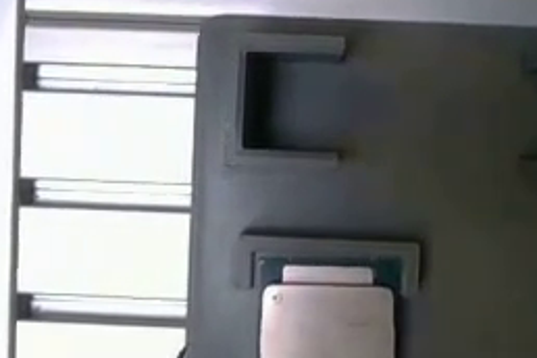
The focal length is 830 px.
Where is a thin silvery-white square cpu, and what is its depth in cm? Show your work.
Position in the image: (325, 334)
Endpoints: (261, 344), (394, 344)
Size in pixels = 394 - 261 = 133 px
Actual size: about 4.2 cm
Distance = focal length * actual size / size in pixels = 830 * 4.2 / 133 = 26.2 cm
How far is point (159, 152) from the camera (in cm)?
27.9
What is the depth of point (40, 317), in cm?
28.4
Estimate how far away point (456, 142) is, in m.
0.271
